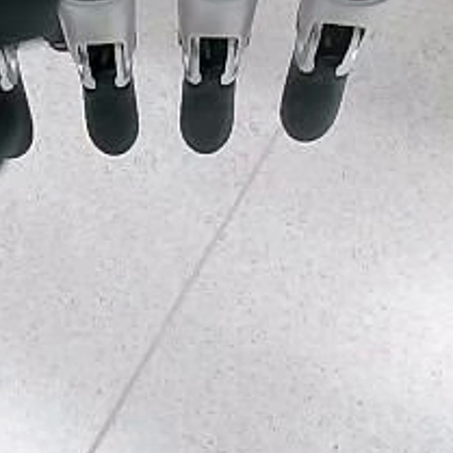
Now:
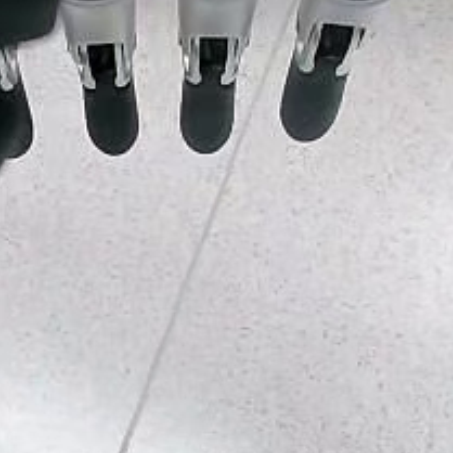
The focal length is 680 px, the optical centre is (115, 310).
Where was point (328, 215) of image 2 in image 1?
[313, 278]
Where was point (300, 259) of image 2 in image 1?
[280, 314]
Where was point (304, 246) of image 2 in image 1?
[286, 302]
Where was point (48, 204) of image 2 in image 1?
[47, 214]
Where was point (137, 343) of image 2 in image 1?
[113, 366]
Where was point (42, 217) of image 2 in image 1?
[39, 226]
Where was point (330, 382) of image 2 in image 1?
[289, 436]
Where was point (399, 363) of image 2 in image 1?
[356, 429]
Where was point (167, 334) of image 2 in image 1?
[143, 363]
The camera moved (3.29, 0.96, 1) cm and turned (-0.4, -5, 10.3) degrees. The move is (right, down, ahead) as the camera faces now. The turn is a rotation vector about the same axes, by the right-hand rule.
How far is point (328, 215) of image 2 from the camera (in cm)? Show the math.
Match in image 1: (313, 278)
Lens distortion: small
Without the rotation = (313, 278) rotated by (0.4, 5, -10.3) degrees = (369, 231)
Parallax in x = 369 − 328 = 41 px
Pixels from centre = 369 − 115 = 254 px
Depth = (focal length × move right − pixels from centre × move ahead) / parallax = (680 × 3.29 − 254 × 1) / 41 = (2237.2 − 254) / 41 = 1983.2 / 41 = 48.4 cm
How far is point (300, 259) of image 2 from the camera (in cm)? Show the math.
Match in image 1: (280, 314)
Lens distortion: small
Without the rotation = (280, 314) rotated by (0.4, 5, -10.3) degrees = (342, 274)
Parallax in x = 342 − 300 = 42 px
Pixels from centre = 342 − 115 = 227 px
Depth = (focal length × move right − pixels from centre × move ahead) / parallax = (680 × 3.29 − 227 × 1) / 42 = (2237.2 − 227) / 42 = 2010.2 / 42 = 47.9 cm
